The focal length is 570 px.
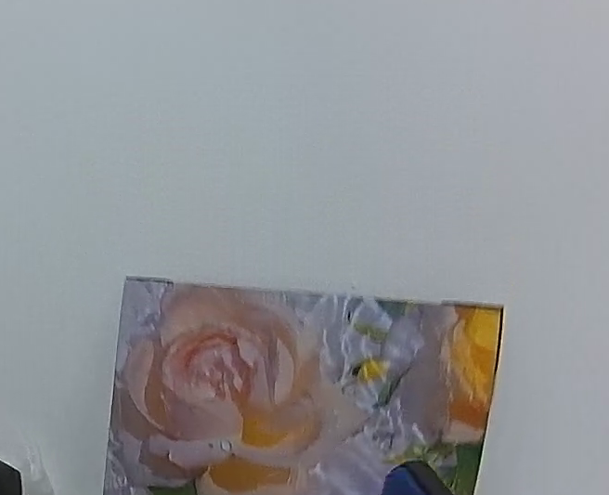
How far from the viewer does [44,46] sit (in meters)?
0.463

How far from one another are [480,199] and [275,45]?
183 millimetres

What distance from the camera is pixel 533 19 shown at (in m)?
0.361

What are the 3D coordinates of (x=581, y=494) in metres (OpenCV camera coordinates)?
(0.227, 0.175, 0.375)

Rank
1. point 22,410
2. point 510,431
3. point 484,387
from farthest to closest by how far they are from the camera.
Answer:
point 22,410, point 510,431, point 484,387

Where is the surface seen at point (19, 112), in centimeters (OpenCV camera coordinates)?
(-25.9, -13.2, 47.7)

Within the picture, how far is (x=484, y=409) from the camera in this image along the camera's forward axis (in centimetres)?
35.6

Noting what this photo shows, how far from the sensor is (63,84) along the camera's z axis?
1.515ft

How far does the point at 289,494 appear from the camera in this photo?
384mm

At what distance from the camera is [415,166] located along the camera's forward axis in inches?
15.47

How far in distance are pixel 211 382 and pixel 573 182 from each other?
0.301 metres

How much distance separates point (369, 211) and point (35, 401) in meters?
0.364

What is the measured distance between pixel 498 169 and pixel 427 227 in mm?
66

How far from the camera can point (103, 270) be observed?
0.465 meters

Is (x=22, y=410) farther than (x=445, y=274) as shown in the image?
Yes

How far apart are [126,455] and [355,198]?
0.887ft

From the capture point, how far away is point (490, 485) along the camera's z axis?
392 mm

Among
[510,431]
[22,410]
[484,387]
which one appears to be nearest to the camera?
[484,387]

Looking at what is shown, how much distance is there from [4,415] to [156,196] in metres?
0.293

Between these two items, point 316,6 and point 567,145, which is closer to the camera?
point 567,145

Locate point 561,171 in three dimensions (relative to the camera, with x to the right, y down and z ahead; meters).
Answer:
(0.181, -0.054, 0.367)

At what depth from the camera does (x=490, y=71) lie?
0.373 metres

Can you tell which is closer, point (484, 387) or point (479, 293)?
point (484, 387)
